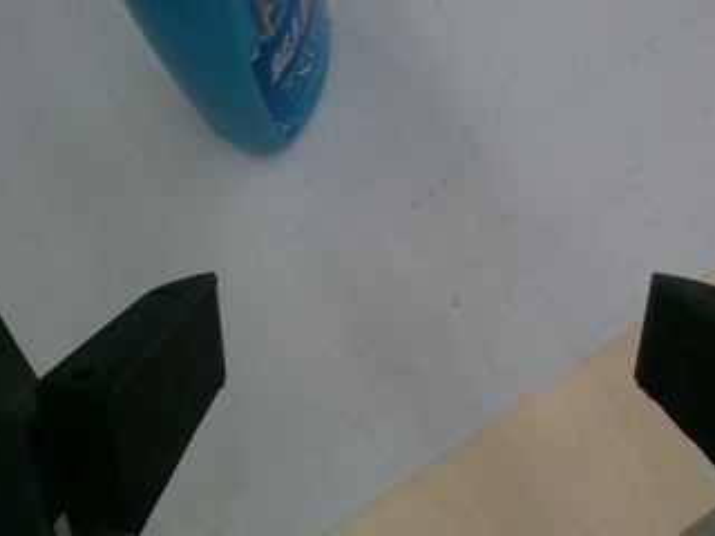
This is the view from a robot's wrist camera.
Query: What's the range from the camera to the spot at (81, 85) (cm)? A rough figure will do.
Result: From the lens, the spot at (81, 85) is about 26 cm away.
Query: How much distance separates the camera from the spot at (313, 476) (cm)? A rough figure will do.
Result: The spot at (313, 476) sits 24 cm from the camera.
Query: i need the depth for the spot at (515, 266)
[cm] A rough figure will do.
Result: From the lens, the spot at (515, 266) is about 25 cm away.
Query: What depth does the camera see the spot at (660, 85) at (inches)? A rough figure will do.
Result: Relative to the camera, the spot at (660, 85) sits at a depth of 10 in.
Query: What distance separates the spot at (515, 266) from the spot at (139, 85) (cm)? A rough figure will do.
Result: A straight line from the spot at (515, 266) to the spot at (139, 85) would be 22 cm long.
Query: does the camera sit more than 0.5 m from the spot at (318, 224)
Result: No
